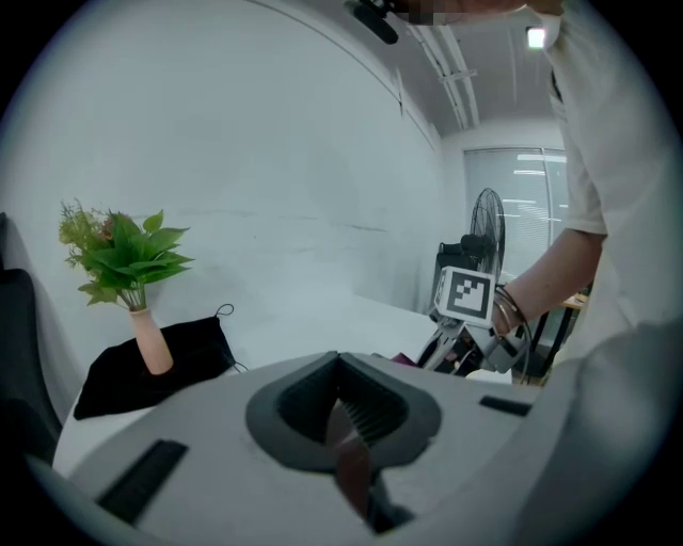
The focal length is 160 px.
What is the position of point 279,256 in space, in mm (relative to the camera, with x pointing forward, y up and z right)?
(473, 51, -191)

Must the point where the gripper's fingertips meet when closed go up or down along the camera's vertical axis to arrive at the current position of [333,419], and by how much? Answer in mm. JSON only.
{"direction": "down", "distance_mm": 144}

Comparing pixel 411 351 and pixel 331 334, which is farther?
pixel 331 334

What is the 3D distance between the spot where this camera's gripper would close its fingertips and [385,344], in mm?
294

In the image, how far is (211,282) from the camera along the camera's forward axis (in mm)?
350

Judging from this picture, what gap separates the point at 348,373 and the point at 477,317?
167 millimetres

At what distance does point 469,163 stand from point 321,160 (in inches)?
91.67

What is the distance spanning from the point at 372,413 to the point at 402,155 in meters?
1.300

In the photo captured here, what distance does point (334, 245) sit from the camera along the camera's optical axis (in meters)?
0.621

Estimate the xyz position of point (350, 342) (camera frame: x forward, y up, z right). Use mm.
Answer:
(368, -168, 22)

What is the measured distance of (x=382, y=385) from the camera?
0.065m

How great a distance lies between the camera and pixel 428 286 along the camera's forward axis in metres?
1.636

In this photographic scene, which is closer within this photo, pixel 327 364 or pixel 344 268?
pixel 327 364

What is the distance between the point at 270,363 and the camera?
281 mm

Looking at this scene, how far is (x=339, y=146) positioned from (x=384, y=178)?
343 mm

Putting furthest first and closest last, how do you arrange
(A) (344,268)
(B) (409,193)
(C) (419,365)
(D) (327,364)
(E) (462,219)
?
(E) (462,219) > (B) (409,193) > (A) (344,268) > (C) (419,365) > (D) (327,364)

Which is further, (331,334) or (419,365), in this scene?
(331,334)

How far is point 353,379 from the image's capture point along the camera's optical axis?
8.4 centimetres

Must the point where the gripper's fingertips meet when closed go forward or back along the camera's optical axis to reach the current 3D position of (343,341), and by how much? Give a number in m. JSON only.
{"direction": "forward", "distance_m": 0.262}

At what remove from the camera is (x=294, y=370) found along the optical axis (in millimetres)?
77

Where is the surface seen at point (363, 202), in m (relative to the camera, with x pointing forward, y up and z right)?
(0.702, 0.329, 0.101)

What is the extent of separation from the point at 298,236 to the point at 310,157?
0.939ft

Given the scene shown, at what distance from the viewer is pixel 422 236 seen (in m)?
1.291

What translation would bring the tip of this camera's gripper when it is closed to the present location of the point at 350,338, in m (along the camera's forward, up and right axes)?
(0.276, -0.111, 0.015)

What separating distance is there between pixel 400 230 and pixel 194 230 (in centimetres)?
102.6

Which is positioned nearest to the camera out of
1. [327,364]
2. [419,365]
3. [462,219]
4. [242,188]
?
[327,364]

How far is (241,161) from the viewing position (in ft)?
1.134
